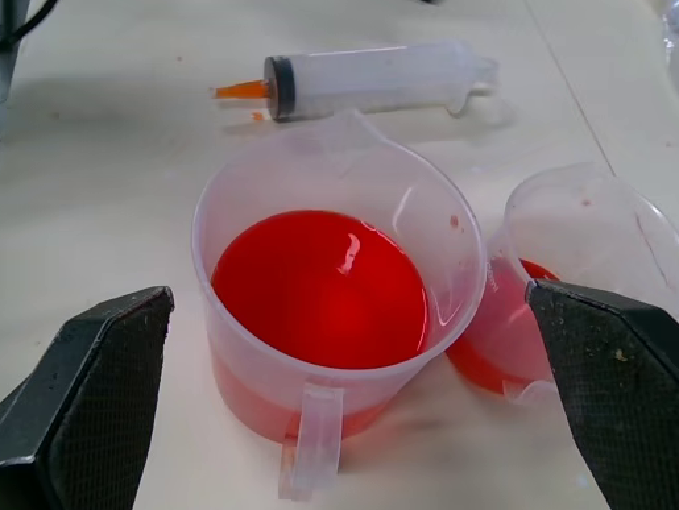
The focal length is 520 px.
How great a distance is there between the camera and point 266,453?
21.7cm

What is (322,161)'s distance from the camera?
0.20 meters

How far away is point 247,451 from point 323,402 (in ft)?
0.29

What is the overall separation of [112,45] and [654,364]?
350 millimetres

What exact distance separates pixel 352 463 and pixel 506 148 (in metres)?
0.23

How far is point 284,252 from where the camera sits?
209 mm

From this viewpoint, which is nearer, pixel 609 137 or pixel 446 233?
pixel 446 233

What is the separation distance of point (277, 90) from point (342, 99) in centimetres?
4.3

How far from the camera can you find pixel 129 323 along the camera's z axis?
77mm

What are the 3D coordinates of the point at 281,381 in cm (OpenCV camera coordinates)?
(-1.7, 3.8, 15.6)

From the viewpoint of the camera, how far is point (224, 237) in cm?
19.0

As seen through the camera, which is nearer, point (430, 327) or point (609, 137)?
point (430, 327)

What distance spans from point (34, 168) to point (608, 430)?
290 millimetres

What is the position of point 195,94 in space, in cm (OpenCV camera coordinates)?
(-8.9, -9.9, 31.9)

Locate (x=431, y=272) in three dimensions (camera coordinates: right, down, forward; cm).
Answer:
(3.6, 0.7, 20.9)

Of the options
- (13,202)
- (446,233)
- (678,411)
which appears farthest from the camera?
(13,202)

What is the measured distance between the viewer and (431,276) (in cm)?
20.9

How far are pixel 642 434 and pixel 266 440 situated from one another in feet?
0.57

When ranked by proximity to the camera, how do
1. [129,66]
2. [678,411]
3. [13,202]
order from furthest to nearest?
[129,66] > [13,202] > [678,411]

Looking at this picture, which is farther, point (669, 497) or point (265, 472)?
point (265, 472)

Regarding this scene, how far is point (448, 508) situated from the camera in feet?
0.72

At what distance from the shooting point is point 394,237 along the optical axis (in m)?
0.22

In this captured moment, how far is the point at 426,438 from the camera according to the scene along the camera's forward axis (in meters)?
0.23
